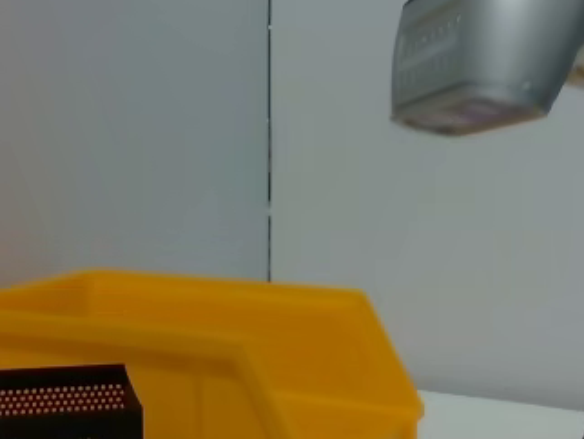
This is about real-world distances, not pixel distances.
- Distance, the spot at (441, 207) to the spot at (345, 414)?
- Approximately 31.5 cm.
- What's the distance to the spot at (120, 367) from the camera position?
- Approximately 46.9 cm.
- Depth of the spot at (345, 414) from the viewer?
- Approximately 59.5 cm.
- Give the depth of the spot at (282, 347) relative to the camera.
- Approximately 61.1 cm.
